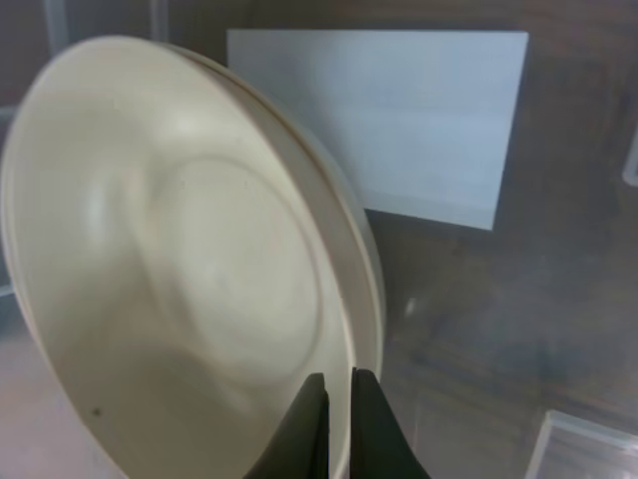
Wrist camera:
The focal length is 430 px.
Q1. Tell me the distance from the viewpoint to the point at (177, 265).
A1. About 9.0 inches.

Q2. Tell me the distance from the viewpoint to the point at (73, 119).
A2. About 7.6 inches.

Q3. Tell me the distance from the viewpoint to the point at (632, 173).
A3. About 5.7 inches.

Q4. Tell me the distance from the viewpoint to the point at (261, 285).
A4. About 8.2 inches.

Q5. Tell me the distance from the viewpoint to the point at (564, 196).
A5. About 6.2 inches.

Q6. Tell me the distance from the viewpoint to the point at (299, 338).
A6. About 8.1 inches.

